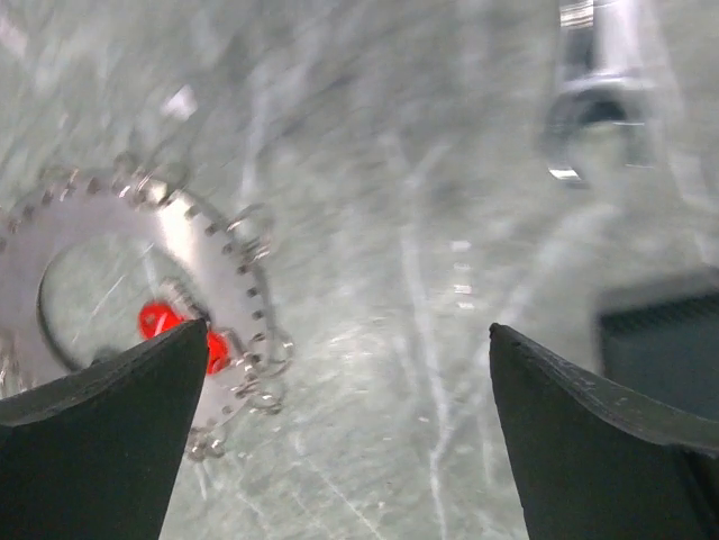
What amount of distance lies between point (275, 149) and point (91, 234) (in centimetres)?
9.7

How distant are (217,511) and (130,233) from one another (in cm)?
16.8

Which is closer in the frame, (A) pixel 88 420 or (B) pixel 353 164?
(A) pixel 88 420

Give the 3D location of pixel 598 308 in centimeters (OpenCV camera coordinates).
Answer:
(11.3, 1.8, 22.7)

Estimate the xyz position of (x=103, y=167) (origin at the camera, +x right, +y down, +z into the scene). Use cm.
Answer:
(-11.3, -4.5, 21.5)

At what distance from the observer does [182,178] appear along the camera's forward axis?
0.215m

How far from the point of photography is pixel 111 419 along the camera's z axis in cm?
9.4

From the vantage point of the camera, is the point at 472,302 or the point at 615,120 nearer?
the point at 615,120

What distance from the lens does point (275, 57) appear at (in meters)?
0.197

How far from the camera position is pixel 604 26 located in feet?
0.601

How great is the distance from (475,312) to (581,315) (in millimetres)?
50

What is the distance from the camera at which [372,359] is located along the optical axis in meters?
0.242

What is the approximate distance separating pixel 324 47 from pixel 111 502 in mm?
171

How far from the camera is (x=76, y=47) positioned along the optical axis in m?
0.199

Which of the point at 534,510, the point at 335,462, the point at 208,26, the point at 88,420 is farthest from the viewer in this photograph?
the point at 335,462

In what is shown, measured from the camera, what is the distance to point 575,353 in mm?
236

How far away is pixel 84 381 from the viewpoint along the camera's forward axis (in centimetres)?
9.6
